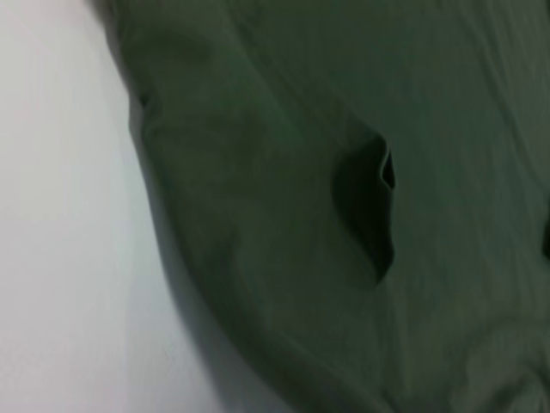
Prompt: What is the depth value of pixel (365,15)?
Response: 0.310 m

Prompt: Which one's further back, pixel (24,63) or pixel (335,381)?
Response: pixel (335,381)

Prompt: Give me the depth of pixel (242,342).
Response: 0.212 m

